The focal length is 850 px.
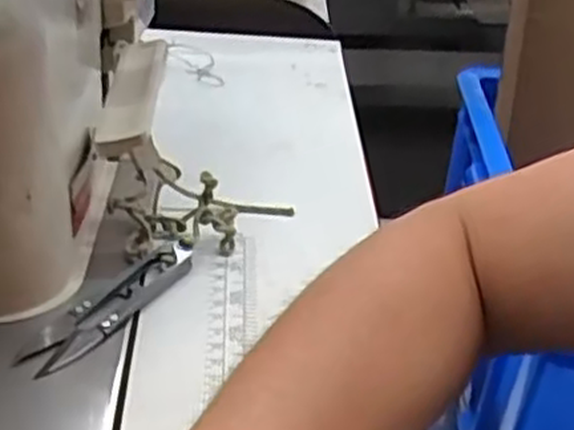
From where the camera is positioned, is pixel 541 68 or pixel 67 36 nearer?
pixel 67 36

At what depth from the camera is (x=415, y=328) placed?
311mm

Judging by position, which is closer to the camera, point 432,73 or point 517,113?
point 517,113

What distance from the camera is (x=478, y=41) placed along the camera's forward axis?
107.46 inches

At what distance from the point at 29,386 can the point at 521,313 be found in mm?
198

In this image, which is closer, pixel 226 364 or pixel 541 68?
pixel 226 364

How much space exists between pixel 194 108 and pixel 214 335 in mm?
235

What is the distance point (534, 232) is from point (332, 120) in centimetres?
27.5

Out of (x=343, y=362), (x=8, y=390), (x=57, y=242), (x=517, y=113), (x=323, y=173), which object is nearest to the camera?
(x=343, y=362)

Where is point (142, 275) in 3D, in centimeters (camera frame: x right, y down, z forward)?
(-6.7, 2.8, 39.3)

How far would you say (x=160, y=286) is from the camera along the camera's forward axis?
1.281 ft

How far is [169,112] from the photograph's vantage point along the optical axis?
56.0 cm

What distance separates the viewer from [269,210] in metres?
0.46

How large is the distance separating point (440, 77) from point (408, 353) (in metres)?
1.62

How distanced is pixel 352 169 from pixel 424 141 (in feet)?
4.16

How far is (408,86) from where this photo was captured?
1.82 metres

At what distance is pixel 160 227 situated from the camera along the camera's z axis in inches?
17.14

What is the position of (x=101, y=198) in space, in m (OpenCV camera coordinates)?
(-0.100, -0.009, 0.454)

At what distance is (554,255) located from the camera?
0.31 meters

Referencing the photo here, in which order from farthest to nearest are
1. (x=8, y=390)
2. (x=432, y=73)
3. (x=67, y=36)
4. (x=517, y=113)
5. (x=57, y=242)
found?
(x=432, y=73)
(x=517, y=113)
(x=67, y=36)
(x=57, y=242)
(x=8, y=390)

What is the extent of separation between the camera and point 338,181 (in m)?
0.53

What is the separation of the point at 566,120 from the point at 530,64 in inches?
2.51

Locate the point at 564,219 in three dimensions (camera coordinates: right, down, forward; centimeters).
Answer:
(9.7, 0.2, 30.9)
